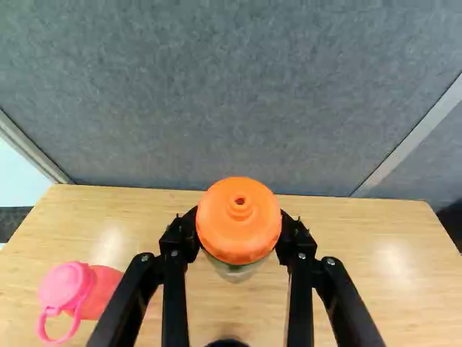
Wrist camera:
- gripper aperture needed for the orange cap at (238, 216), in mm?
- The orange cap at (238, 216): about 66 mm.
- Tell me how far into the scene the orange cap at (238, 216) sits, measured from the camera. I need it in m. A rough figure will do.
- Maybe 0.12 m.
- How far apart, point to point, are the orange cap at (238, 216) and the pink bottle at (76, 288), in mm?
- It's about 211 mm.
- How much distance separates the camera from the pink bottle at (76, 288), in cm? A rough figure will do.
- Roughly 18 cm.
